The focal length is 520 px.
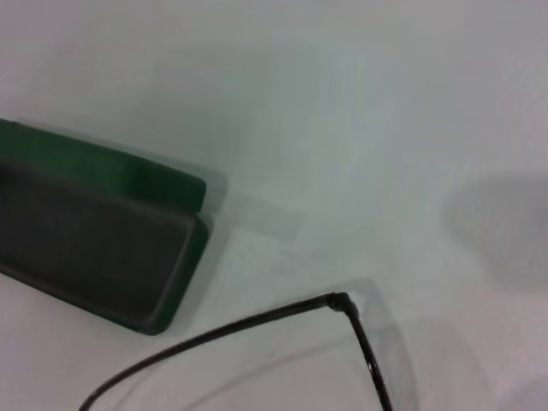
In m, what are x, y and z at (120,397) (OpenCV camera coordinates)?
(-0.077, 0.093, 0.254)

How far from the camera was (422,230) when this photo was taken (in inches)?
9.57

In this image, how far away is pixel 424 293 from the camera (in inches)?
9.20

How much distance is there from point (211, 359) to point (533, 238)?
0.156 m

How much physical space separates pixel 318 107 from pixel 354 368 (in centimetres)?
13.6

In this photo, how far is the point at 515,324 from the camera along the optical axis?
220mm

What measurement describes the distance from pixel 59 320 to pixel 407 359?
0.177 m

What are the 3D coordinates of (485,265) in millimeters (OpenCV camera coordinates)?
(92, 26, 235)

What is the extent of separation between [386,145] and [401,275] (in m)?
0.067

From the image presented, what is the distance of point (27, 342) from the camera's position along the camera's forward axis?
0.278 m

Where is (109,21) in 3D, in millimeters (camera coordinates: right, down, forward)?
(-113, -123, 347)

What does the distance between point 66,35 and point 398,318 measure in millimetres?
284

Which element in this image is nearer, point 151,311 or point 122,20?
point 151,311

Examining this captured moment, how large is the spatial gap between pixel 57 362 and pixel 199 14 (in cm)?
21.9

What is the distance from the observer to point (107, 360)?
26.0cm

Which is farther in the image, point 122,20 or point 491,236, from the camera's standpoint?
point 122,20

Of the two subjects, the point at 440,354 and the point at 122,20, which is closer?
the point at 440,354

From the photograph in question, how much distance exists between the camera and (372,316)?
23.6cm

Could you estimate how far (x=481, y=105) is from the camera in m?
0.257

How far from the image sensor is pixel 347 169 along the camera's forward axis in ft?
0.875

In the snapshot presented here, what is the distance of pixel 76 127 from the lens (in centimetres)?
32.1
